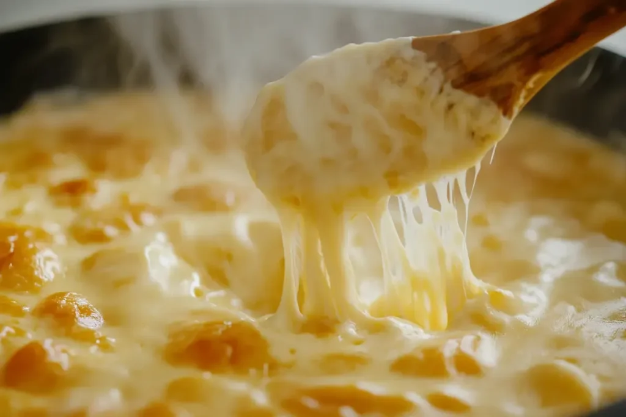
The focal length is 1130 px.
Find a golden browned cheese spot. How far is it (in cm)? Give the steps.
Position in the image: (219, 347)
Endpoints: (167, 344), (268, 351)
Span in pixels = √((268 − 167)² + (351 − 344)²) = 101 px
Physical span ≈ 2.7 cm
Distance from the camera = focal length × physical span / span in pixels = 1130 × 2.7 / 101 = 30.2 cm
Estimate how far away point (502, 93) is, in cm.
29.9
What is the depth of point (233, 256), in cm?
35.0
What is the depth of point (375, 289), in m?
0.344
